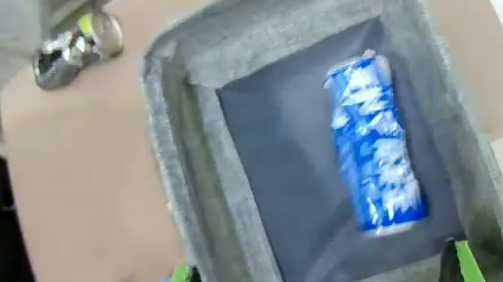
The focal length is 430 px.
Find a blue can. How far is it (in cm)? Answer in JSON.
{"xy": [389, 203], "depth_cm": 29.4}
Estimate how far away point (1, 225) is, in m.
0.49
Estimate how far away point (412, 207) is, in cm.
29.0
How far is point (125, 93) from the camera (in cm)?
43.3
